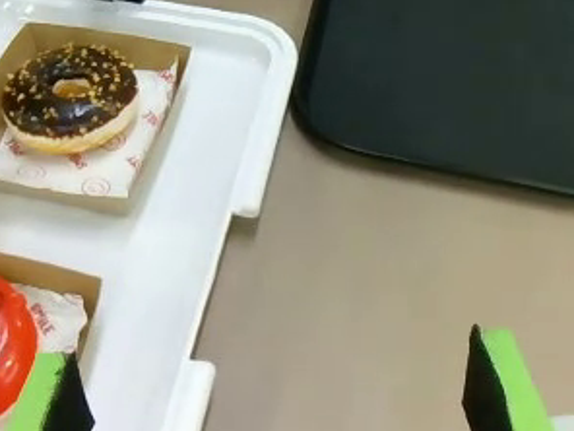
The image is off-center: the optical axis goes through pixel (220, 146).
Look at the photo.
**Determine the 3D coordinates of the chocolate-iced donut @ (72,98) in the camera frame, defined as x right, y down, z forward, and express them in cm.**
(-9.9, -3.2, 46.1)

